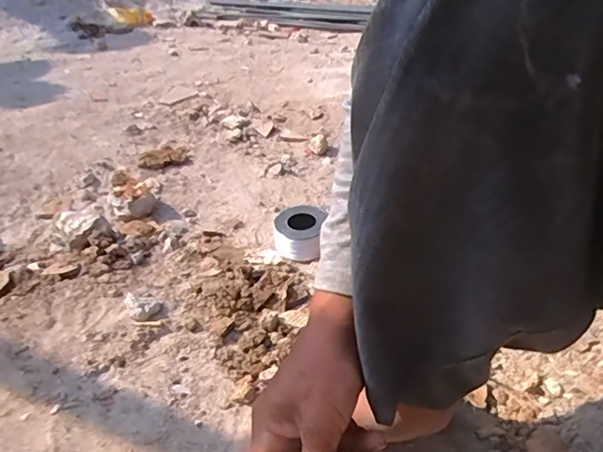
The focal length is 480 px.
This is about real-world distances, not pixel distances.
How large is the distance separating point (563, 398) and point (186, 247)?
521 millimetres

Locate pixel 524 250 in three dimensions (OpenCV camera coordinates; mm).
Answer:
(91, 10, 195)

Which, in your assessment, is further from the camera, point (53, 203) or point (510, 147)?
point (53, 203)

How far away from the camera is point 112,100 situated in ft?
3.681

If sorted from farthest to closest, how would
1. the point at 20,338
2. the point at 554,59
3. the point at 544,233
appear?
the point at 20,338, the point at 544,233, the point at 554,59

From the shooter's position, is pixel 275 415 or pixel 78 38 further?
pixel 78 38

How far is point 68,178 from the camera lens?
2.792 feet

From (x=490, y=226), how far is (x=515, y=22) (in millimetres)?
80

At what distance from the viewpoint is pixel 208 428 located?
482 millimetres

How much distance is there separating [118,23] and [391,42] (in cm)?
163.1

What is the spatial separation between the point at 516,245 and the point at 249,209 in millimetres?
635

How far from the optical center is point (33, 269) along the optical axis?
658mm

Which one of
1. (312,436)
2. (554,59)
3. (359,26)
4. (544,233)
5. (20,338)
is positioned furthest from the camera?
(359,26)

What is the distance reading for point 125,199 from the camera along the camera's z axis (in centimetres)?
77.0

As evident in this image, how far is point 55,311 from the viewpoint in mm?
609

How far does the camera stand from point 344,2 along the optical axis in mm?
1939

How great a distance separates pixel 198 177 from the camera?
34.85 inches

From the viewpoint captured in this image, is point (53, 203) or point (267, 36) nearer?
point (53, 203)

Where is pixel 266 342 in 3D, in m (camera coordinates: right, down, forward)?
(-0.042, 0.138, 0.565)

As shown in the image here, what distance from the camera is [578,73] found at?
143 mm

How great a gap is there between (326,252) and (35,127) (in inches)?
32.69

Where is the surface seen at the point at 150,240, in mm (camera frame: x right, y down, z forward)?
(-227, 22, 721)

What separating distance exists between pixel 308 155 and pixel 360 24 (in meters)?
0.974
